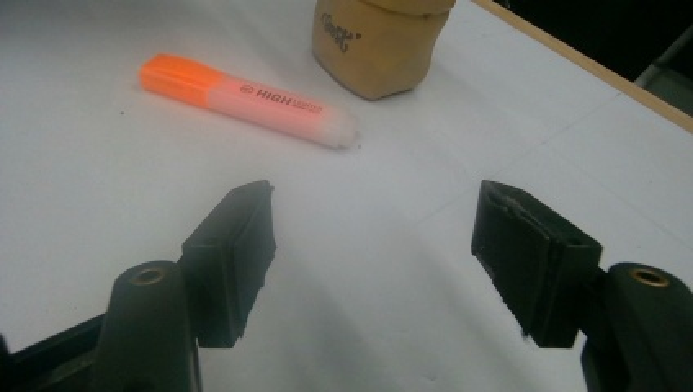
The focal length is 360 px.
From where the picture was taken, the spot at pixel 288,113 is about nineteen centimetres away.
Measured from the camera, the spot at pixel 646,368 is five centimetres away.
As far as I can tell, the spot at pixel 363,317 is fourteen centimetres from the camera.
Measured from the camera, the spot at pixel 183,69 is nineteen centimetres away.
The spot at pixel 579,316 has a depth from the camera of seven centimetres.
The distance between the lens and the spot at pixel 507,324 is fifteen centimetres.
As far as I can tell, the spot at pixel 178,183 is sixteen centimetres from the camera.
